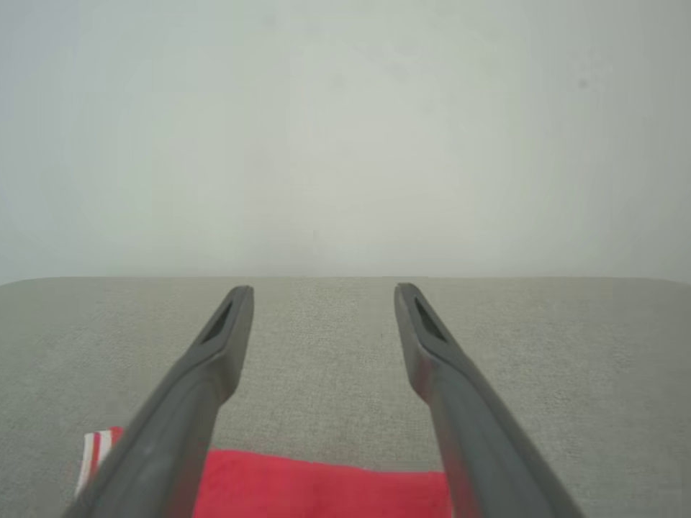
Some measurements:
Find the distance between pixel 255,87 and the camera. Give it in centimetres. 54.2 centimetres
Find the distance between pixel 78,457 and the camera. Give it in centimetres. 24.3 centimetres
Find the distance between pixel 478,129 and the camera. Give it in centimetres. 52.0 centimetres
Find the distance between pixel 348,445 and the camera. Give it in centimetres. 23.6 centimetres
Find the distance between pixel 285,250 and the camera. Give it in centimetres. 64.8 centimetres
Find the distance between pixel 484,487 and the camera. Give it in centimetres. 5.6 centimetres
